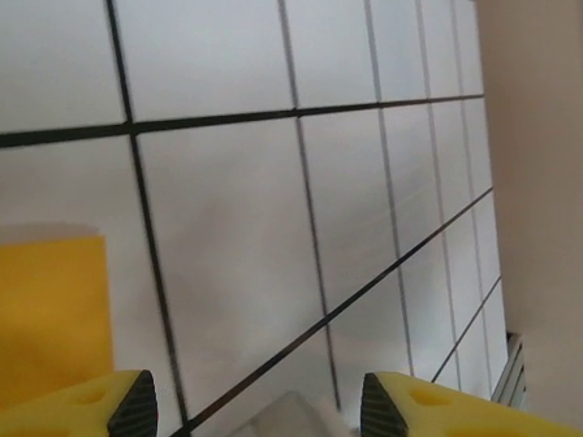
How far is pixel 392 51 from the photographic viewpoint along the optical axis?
342mm

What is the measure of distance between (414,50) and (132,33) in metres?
0.271

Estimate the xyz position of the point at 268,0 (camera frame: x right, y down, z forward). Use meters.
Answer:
(-0.010, -0.094, 0.221)

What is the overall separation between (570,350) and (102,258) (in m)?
0.659

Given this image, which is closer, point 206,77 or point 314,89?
point 206,77

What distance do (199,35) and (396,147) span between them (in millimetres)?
190

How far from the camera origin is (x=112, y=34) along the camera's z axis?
14.9 cm

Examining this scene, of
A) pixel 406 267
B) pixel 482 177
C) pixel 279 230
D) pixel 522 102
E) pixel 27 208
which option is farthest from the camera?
pixel 522 102

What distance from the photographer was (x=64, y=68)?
135 millimetres

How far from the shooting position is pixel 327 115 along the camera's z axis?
0.262 metres

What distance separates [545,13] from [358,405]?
1.693ft

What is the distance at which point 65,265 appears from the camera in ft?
0.436

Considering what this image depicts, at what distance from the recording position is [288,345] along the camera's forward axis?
224 millimetres

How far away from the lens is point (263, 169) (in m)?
0.213

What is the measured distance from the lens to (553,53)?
59.5 centimetres

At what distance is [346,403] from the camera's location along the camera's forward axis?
10.57 inches

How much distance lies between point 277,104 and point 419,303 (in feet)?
0.662

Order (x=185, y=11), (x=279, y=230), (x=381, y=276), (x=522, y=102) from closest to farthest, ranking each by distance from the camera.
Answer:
1. (x=185, y=11)
2. (x=279, y=230)
3. (x=381, y=276)
4. (x=522, y=102)

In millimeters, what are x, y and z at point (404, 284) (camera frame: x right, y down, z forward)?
(73, 43, 343)

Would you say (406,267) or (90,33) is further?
(406,267)

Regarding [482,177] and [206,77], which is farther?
[482,177]

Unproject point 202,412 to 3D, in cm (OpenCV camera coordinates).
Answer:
(-3.1, 6.7, 17.7)

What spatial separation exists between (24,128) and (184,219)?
0.062 m
